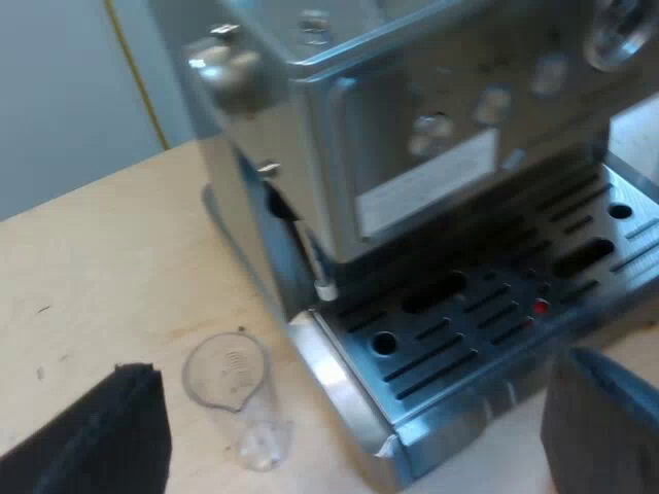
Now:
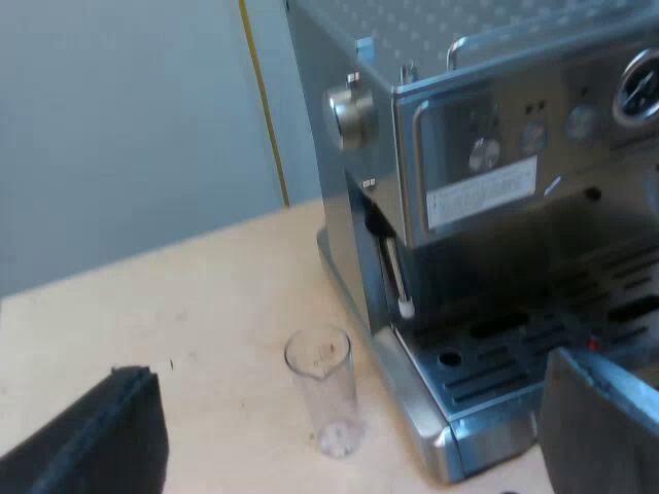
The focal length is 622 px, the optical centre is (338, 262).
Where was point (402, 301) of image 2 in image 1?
[321, 284]
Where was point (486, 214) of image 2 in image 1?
[432, 207]
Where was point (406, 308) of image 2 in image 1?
[326, 291]
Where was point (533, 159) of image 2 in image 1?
[493, 130]
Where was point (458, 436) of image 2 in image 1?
[406, 441]
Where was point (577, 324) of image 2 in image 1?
[519, 283]
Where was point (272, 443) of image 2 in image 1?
[183, 463]
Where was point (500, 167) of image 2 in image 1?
[452, 147]
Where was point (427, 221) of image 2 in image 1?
[360, 229]
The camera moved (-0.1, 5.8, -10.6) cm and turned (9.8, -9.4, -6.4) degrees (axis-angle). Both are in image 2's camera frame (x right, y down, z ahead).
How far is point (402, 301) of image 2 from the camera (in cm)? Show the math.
Match in image 1: (321, 284)
Lens distortion: small
With the camera's turn undone = (321, 284) rotated by (-9.8, 9.4, 6.4) degrees = (416, 397)
Disparity in y = 397 − 301 = 96 px
Pixels from centre = 397 − 262 = 135 px
Depth = (focal length × move down − pixels from centre × move ahead) ÷ disparity = (622 × 5.8 − 135 × (-10.6)) ÷ 96 = (3607.6 − (-1431)) ÷ 96 = 5038.6 ÷ 96 = 52.5 cm
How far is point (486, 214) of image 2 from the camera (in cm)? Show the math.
Match in image 1: (432, 207)
Lens distortion: small
With the camera's turn undone = (432, 207) rotated by (-9.8, 9.4, 6.4) degrees = (540, 331)
Disparity in y = 331 − 214 = 117 px
Pixels from centre = 331 − 262 = 69 px
Depth = (focal length × move down − pixels from centre × move ahead) ÷ disparity = (622 × 5.8 − 69 × (-10.6)) ÷ 117 = (3607.6 − (-731.4)) ÷ 117 = 4339 ÷ 117 = 37.1 cm
